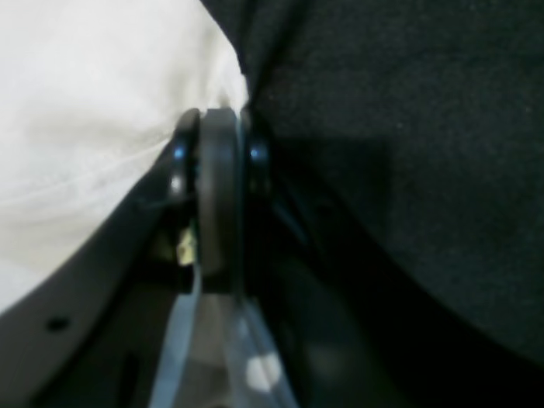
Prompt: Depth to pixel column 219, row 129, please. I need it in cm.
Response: 9.4

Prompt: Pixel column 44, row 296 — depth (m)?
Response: 0.061

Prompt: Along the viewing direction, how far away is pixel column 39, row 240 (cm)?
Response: 11.9

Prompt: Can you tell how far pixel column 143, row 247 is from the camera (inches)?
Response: 2.9

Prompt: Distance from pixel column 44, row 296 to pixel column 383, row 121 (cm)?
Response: 9.7

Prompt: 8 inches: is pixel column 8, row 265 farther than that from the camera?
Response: no

